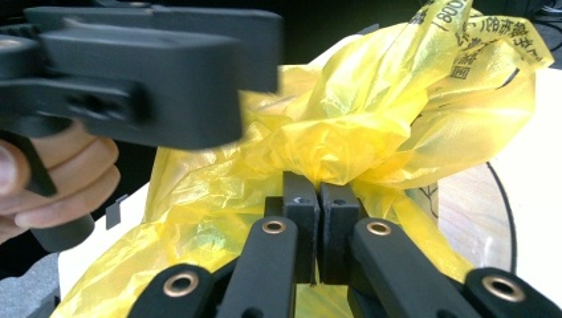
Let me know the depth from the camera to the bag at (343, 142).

0.085 m or so.

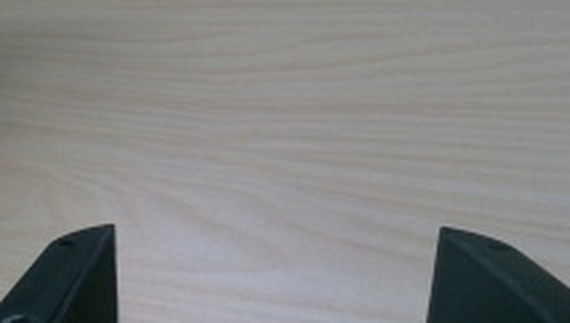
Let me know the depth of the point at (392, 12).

0.299 m or so.

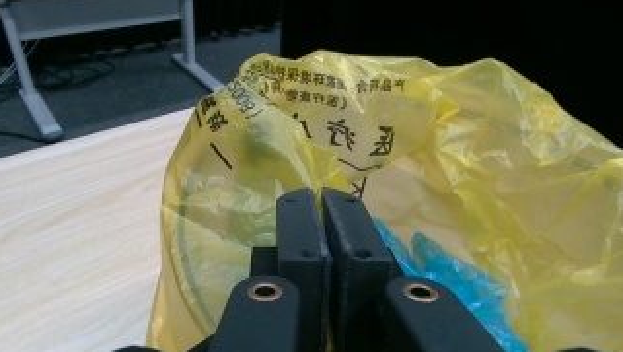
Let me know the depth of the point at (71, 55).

2.030 m or so.

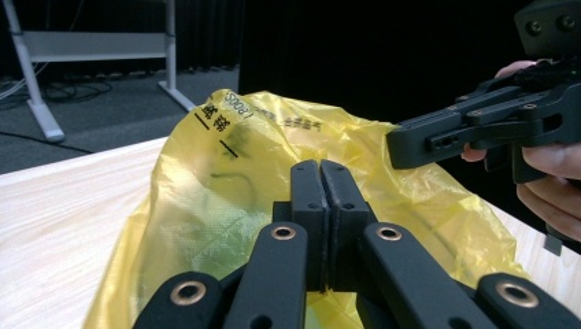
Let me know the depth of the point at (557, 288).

0.386 m or so.

